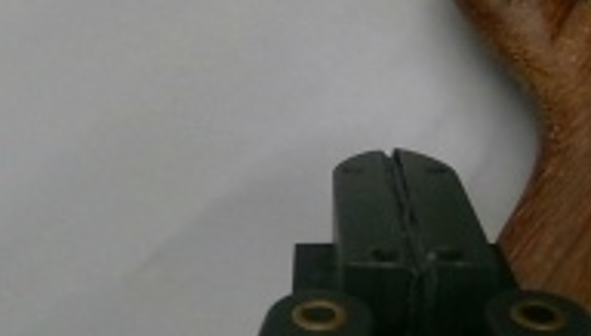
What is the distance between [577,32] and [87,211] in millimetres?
88

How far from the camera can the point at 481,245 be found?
0.08 m

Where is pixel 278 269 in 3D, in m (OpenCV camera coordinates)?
(-0.003, 0.018, 0.117)

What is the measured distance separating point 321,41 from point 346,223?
2.32 inches

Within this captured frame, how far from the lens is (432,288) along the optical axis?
0.07 meters

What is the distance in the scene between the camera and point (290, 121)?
0.415 feet

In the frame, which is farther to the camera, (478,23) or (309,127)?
(309,127)

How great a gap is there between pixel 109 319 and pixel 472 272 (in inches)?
2.69

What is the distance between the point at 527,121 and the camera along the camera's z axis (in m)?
0.12

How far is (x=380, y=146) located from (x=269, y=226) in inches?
1.00

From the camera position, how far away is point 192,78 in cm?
13.1

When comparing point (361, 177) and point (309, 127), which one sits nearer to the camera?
point (361, 177)

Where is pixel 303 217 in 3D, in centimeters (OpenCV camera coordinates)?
(0.2, 0.9, 12.0)

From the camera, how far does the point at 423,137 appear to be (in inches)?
4.87

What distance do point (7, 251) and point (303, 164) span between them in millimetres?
55

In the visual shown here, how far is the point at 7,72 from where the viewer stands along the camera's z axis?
0.14m

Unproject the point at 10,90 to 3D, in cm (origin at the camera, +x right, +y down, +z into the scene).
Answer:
(-5.6, -1.5, 13.3)

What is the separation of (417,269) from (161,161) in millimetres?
65

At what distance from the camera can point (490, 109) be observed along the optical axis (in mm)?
124

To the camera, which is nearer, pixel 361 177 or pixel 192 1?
pixel 361 177

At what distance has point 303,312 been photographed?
72 millimetres
